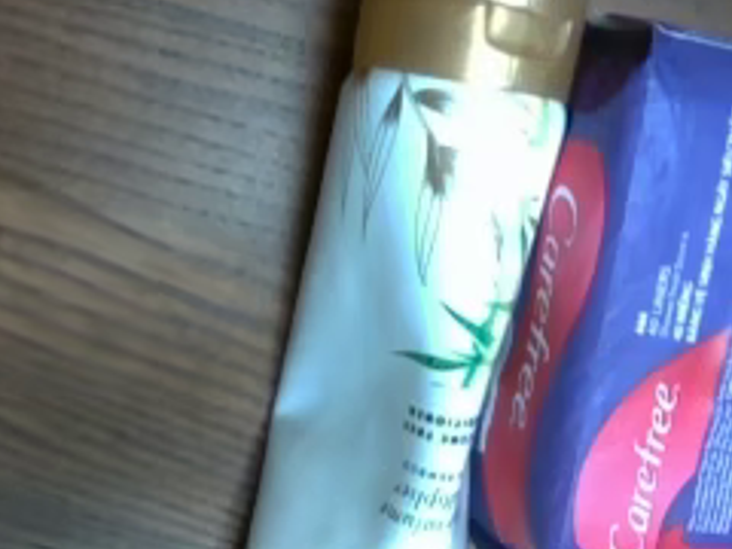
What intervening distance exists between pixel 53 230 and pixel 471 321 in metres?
0.098

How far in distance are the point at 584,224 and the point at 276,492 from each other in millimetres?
92

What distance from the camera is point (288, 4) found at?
0.235 metres

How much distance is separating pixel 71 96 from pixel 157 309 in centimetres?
5.2

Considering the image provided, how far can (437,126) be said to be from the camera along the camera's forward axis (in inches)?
7.74

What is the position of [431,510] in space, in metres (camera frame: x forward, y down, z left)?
(0.210, 0.051, -0.014)

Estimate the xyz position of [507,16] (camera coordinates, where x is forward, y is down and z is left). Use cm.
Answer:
(19.5, -4.9, -2.7)

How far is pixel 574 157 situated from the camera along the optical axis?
207 millimetres

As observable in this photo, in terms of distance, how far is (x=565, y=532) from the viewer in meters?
0.206

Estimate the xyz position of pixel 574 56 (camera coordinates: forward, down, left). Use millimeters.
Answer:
(204, -43, -42)

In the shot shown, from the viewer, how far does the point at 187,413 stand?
0.240 meters

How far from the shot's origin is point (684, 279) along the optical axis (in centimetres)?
20.4

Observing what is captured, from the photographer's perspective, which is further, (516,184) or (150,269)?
(150,269)

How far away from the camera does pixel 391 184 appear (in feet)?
0.659

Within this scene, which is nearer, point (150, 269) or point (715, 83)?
point (715, 83)

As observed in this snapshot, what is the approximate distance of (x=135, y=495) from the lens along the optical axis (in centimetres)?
24.0

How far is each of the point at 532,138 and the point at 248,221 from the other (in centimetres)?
7.3

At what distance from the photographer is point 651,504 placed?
209 millimetres

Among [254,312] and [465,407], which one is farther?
[254,312]

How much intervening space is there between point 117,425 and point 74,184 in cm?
5.8

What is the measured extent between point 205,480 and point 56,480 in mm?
36
